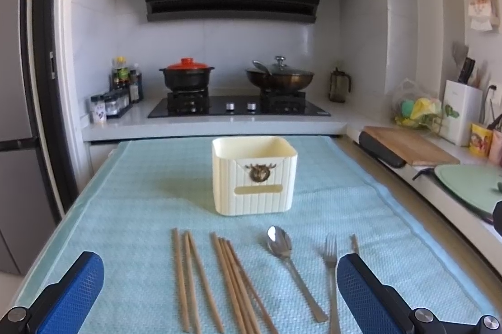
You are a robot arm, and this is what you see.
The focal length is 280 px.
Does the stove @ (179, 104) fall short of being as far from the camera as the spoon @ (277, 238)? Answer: no
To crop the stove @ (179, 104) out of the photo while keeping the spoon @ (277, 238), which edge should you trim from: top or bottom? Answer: top
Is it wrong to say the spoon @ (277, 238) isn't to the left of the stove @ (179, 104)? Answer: no
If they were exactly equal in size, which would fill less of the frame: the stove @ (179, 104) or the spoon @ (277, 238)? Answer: the stove
